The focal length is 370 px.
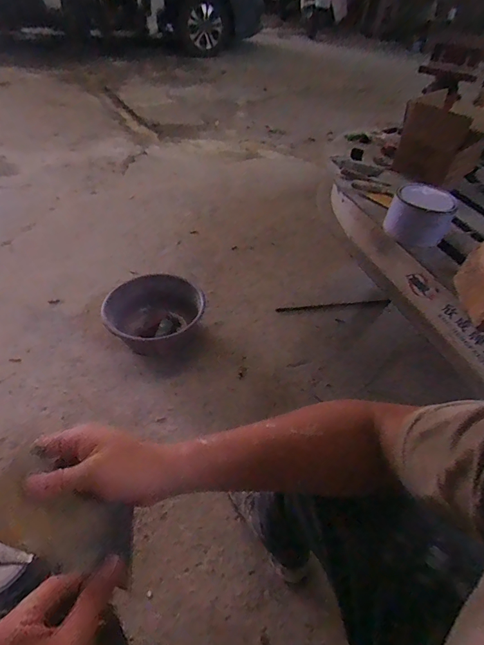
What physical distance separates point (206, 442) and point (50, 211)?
2046 millimetres

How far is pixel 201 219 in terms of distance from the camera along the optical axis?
1917 mm

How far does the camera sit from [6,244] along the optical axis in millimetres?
1777

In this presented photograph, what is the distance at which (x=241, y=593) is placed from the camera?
84.1 cm

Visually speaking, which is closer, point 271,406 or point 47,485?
point 47,485

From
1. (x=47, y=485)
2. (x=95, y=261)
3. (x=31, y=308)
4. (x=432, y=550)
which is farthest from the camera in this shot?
(x=95, y=261)

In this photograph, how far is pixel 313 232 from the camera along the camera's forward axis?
1.77 m

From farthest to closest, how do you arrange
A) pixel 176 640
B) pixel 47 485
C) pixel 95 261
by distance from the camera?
pixel 95 261
pixel 176 640
pixel 47 485

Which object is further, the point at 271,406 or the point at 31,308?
the point at 31,308

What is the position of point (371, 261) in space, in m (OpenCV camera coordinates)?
(0.359, -0.168, 1.023)

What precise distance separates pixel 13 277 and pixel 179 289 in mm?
762

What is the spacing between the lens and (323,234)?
1733 mm

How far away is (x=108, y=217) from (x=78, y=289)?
568 millimetres

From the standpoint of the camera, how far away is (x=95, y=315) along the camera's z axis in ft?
4.74

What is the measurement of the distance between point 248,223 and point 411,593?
1.65 meters

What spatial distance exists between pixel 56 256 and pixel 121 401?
0.92 m

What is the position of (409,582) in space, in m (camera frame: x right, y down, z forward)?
(0.199, 0.309, 0.440)

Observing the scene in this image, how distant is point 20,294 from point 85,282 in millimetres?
254

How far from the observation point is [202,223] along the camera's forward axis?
191.0 cm

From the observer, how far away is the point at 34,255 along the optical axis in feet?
5.64

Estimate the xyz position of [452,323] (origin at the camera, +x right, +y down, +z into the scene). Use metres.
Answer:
(0.447, 0.002, 0.786)

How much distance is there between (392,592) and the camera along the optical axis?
450 millimetres
